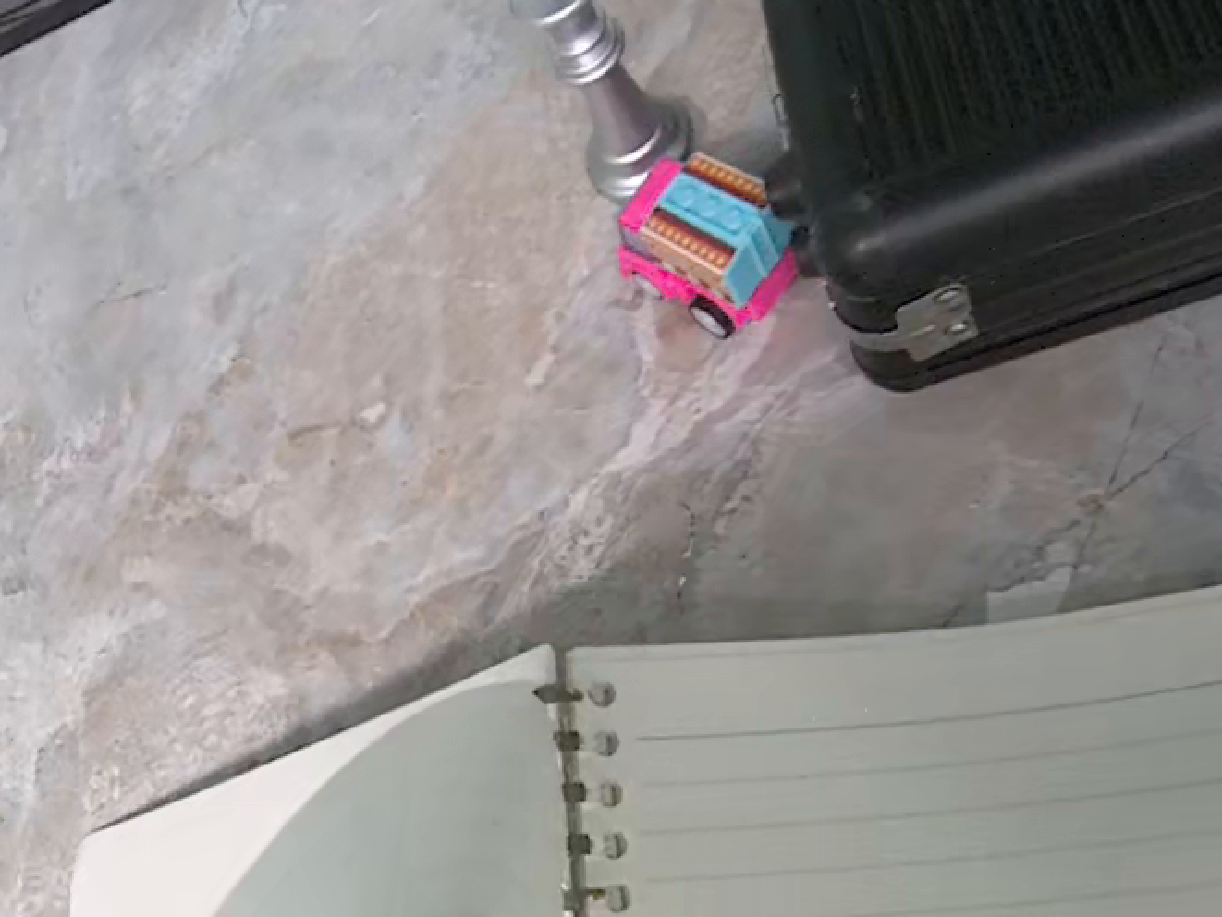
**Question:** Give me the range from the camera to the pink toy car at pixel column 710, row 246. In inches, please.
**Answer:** Close to 11.8 inches.

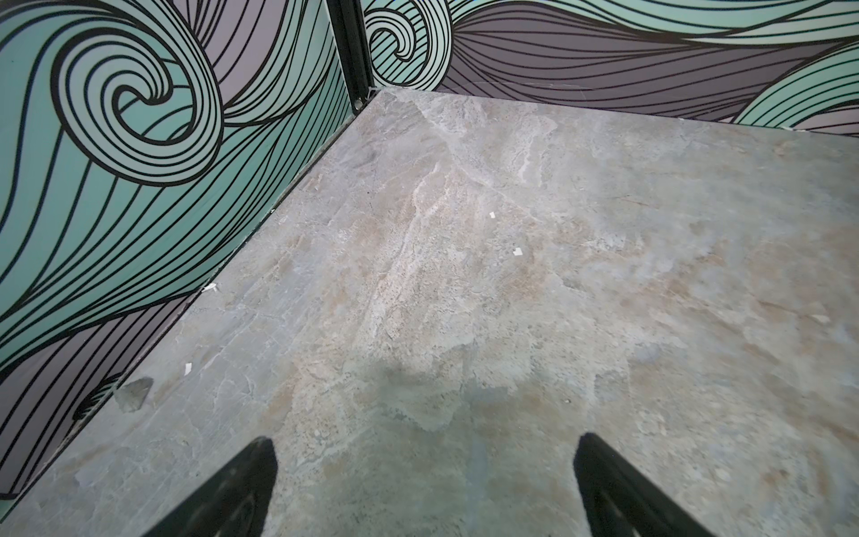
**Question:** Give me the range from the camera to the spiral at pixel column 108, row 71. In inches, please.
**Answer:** Close to 7.6 inches.

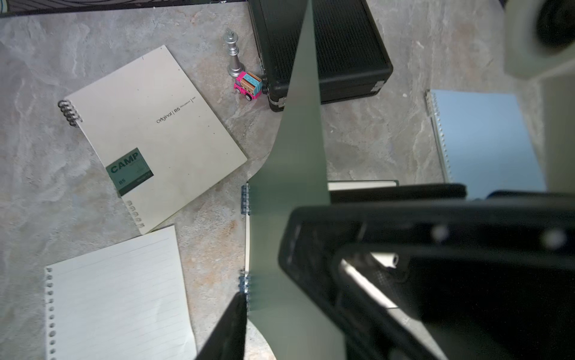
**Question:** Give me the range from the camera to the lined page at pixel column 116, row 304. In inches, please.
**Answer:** Close to 10.8 inches.

